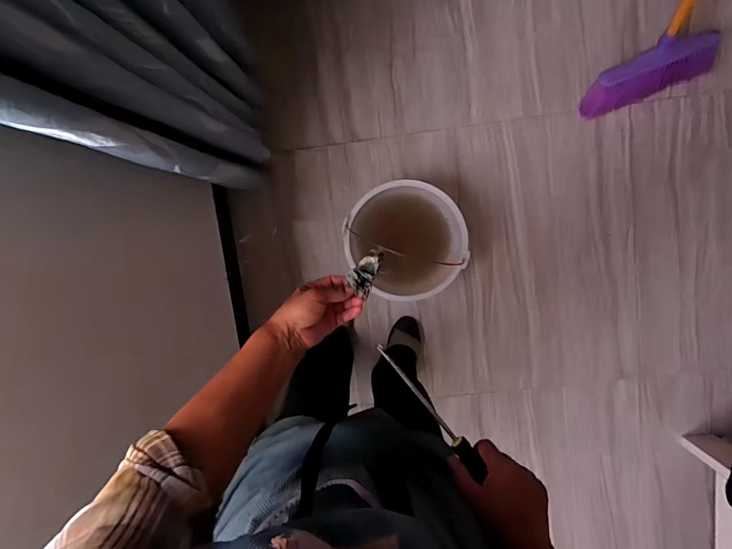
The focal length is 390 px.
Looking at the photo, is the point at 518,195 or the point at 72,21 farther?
the point at 518,195

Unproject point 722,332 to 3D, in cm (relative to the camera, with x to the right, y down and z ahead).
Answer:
(99.2, 16.1, 109.6)

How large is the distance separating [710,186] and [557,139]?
0.425 m

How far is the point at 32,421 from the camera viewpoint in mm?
519

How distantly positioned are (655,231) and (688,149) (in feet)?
0.767

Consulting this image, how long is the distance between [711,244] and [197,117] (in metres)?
1.298

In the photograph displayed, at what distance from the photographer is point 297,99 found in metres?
1.076

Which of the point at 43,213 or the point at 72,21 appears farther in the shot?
the point at 43,213

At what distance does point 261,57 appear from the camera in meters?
1.043

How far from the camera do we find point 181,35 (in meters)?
0.694

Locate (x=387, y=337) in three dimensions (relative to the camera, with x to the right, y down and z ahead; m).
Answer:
(0.065, 0.186, 1.159)

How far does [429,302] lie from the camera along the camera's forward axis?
1145mm

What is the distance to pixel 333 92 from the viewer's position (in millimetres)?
1078

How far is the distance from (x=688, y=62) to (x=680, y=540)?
1336 millimetres

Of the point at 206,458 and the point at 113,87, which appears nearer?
the point at 206,458

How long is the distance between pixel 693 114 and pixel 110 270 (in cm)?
141.1

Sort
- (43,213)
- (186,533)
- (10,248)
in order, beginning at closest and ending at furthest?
(186,533)
(10,248)
(43,213)

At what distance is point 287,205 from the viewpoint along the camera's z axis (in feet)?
3.664

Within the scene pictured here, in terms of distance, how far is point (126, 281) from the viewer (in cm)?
68.2

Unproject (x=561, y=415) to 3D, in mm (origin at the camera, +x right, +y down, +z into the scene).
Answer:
(581, 418, 1170)

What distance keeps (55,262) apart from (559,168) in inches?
44.73

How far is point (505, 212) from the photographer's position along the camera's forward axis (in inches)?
43.56

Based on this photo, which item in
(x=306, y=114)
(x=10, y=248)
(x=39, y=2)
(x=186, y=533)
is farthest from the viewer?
(x=306, y=114)
